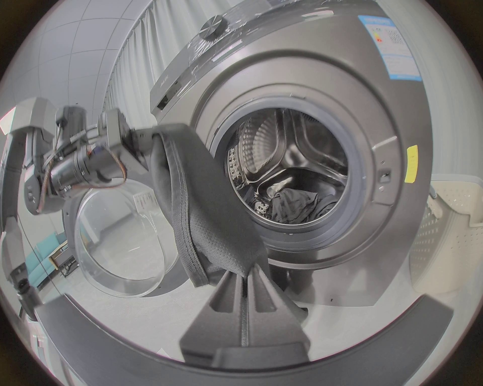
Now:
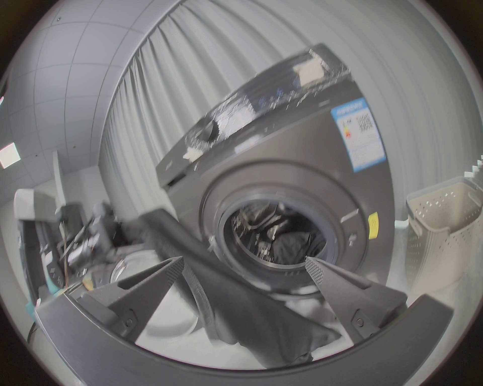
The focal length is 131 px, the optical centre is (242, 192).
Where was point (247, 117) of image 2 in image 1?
[263, 9]
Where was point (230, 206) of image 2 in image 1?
[229, 116]
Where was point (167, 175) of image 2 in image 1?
[160, 93]
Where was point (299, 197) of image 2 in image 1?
[322, 102]
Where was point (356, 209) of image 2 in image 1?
[393, 136]
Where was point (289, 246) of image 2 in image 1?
[292, 201]
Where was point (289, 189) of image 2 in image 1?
[309, 90]
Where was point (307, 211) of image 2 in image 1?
[331, 122]
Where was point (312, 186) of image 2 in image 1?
[340, 88]
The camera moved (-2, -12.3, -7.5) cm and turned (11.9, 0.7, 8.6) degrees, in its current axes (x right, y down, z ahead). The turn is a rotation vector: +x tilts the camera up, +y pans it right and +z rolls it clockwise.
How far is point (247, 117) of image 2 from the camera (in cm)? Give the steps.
Same point in image 1: (263, 9)
Lens distortion: too large to triangulate
Depth ≈ 22.3 cm
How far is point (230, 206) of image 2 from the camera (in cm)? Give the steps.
Same point in image 1: (229, 116)
Lens distortion: too large to triangulate
Depth ≈ 32.9 cm
